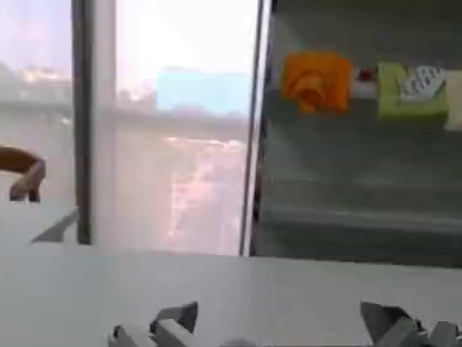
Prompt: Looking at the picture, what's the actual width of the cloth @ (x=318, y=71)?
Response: approximately 17.3 cm

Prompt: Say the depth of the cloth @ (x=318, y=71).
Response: approximately 104.0 cm

